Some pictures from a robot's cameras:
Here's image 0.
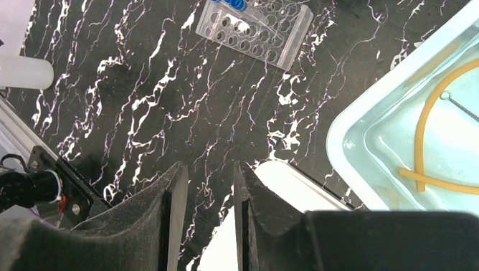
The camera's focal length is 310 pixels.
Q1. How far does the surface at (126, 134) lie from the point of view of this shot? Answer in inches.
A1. 20

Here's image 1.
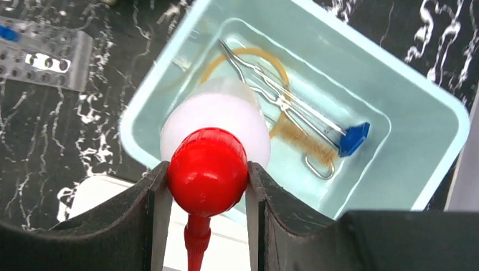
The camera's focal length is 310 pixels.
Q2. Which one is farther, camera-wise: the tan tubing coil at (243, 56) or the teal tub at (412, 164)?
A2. tan tubing coil

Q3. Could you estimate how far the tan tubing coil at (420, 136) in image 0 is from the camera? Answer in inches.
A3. 13

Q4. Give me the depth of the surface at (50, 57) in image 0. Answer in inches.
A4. 24

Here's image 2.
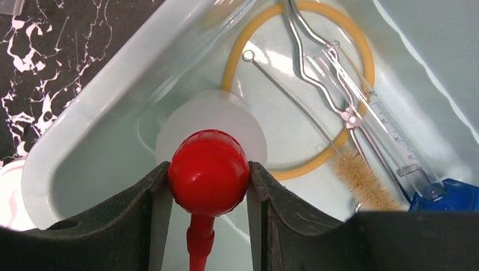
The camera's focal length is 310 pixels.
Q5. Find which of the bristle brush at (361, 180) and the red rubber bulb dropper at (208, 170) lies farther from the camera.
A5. bristle brush

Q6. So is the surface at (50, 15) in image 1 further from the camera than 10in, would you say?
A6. Yes

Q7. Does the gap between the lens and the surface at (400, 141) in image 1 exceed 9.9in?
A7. Yes

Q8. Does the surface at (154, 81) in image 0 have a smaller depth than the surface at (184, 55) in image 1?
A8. No

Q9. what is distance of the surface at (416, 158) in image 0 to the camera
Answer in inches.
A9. 13

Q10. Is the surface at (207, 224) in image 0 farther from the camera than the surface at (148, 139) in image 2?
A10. Yes

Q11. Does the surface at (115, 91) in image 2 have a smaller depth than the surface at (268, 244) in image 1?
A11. No

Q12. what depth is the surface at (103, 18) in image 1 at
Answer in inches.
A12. 16

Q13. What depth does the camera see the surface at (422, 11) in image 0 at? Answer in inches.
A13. 13

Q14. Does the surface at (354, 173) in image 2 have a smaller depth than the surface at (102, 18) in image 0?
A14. Yes

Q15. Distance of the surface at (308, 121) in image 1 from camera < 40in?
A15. Yes

